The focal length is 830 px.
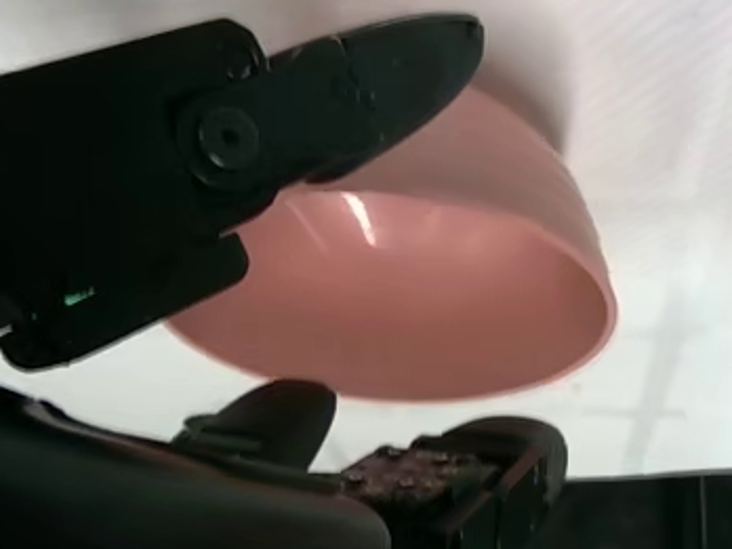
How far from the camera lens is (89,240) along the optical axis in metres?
0.09

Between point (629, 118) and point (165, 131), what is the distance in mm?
176

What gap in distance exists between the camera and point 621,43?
0.21 m

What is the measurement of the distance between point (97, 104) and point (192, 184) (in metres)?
0.01

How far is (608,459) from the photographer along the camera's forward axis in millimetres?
493

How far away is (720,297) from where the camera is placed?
31.5 centimetres

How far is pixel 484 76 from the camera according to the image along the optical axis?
226 millimetres

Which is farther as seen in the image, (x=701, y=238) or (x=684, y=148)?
(x=701, y=238)

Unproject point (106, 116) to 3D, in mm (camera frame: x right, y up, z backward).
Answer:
(-26, 16, -85)

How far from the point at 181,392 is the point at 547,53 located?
306 mm

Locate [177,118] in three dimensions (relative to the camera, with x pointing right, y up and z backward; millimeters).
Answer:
(-20, 16, -89)

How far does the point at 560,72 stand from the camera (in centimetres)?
22.1

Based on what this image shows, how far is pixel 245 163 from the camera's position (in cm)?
9.5

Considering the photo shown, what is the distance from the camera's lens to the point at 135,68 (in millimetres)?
87

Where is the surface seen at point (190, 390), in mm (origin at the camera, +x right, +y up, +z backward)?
(-94, -63, -451)

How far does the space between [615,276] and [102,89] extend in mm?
256

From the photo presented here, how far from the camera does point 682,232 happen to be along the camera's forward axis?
28.0cm
